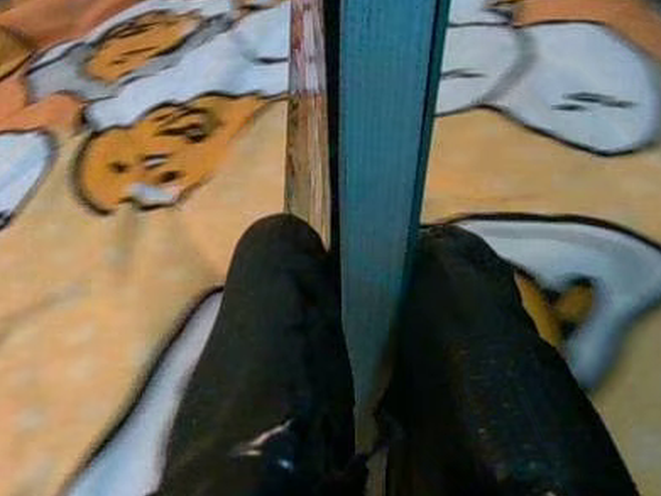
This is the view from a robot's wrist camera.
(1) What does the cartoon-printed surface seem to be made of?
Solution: Soft fabric
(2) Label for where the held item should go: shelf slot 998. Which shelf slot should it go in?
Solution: It should go in shelf slot 998.
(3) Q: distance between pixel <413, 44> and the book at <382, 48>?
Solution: 0.003 m
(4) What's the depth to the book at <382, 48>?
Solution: 0.067 m
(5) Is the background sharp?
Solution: No, the background looks soft and somewhat blurry.
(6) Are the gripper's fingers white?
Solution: No, the gripper's fingers are black.
